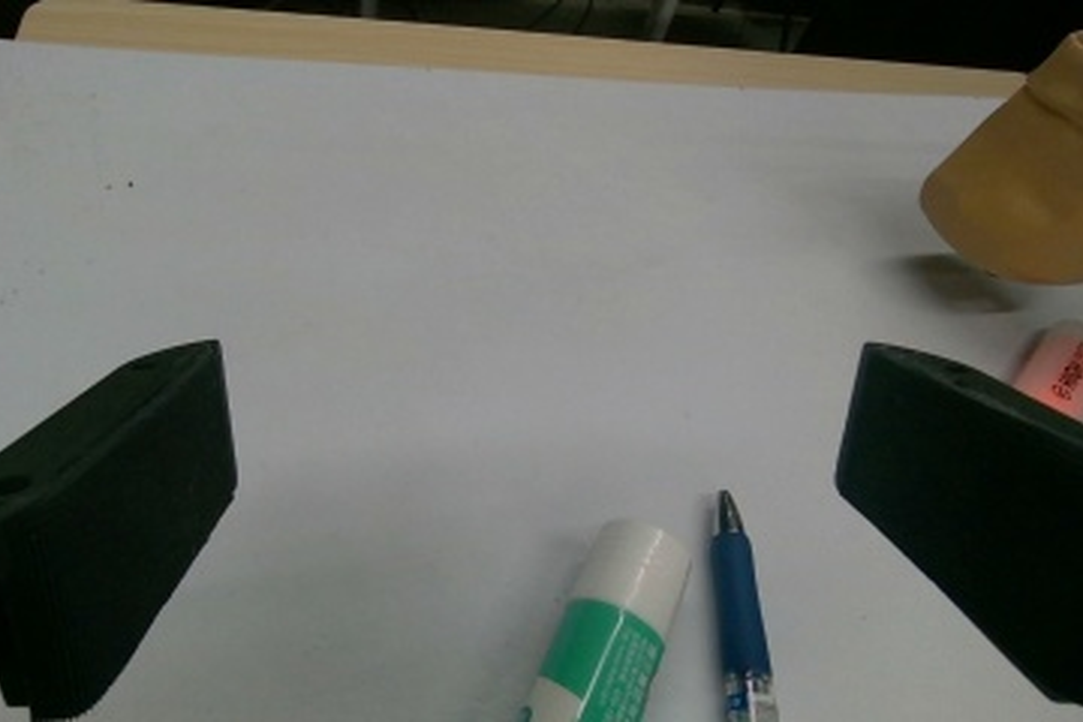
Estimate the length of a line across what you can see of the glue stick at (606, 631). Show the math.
Physical size ~ 2.4 cm
Endpoints: (564, 614), (659, 652)
Size in pixels = sqrt((659 - 564)**2 + (652 - 614)**2) = 102 px
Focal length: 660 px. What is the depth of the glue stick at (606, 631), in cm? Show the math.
Depth = focal length * physical size / size in pixels = 660 * 2.4 / 102 = 15.5 cm
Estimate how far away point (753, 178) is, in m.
0.34
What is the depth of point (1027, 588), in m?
0.07
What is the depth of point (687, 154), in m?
0.34
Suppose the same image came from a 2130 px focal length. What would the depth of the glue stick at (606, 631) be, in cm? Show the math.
Depth = focal length * physical size / size in pixels = 2130 * 2.4 / 102 = 50.1 cm
